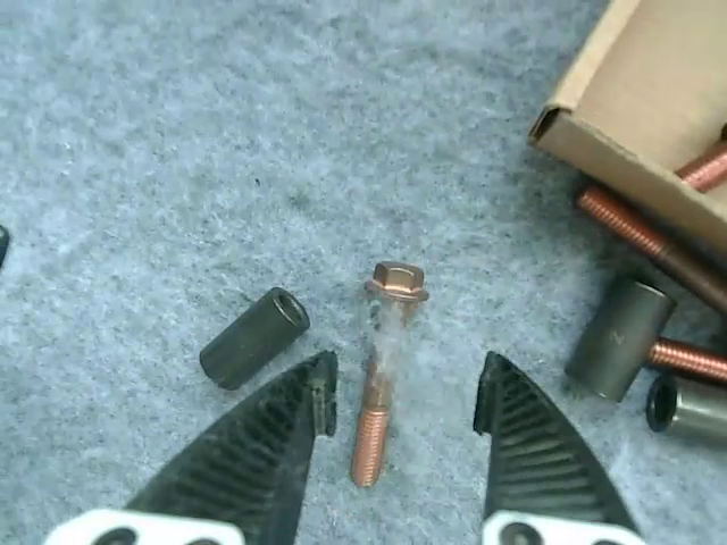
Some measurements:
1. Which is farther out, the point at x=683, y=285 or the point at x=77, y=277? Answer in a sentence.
My answer is the point at x=77, y=277.
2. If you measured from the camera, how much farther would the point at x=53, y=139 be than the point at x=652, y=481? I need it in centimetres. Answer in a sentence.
It's 2.5 cm deeper.
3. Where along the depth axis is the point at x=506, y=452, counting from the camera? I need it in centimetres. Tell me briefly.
Depth: 9.5 cm.
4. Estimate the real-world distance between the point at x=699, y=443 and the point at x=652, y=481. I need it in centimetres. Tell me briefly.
Somewhere around 1.8 cm.
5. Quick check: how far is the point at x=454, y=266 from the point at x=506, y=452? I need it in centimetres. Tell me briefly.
Around 7.8 cm, point to point.
